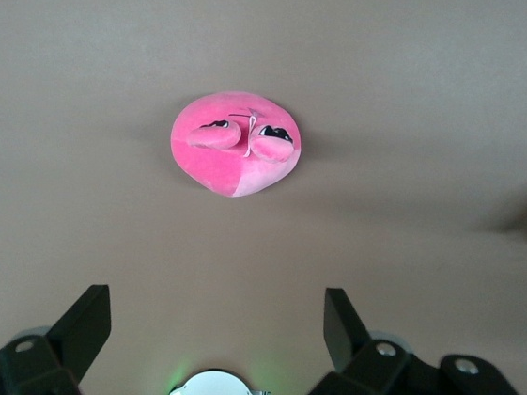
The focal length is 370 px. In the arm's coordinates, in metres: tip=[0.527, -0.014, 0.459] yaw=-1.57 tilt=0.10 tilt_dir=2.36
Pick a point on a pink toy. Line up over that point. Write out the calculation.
Pink toy: pixel (234, 140)
Spot straight below the gripper: (249, 181)
Error right in the picture ≈ -0.013 m
Error up in the picture ≈ 0.059 m
Picture right, in the arm's axes = (cos(yaw), sin(yaw)) = (cos(-1.57), sin(-1.57)) = (0.001, -1.000)
Picture up, in the arm's axes = (-sin(yaw), cos(yaw)) = (1.000, 0.001)
Move = error right × picture right + error up × picture up = -0.013 × (0.001, -1.000) + 0.059 × (1.000, 0.001) = (0.059, 0.013) m
Target = tip + move = (0.527, -0.014) + (0.059, 0.013) = (0.586, -0.001) m
Length of the move = √(0.059² + 0.013²) = 0.060 m
Lined up already (within 0.02 m)? 0.060 ≥ 0.02, so no
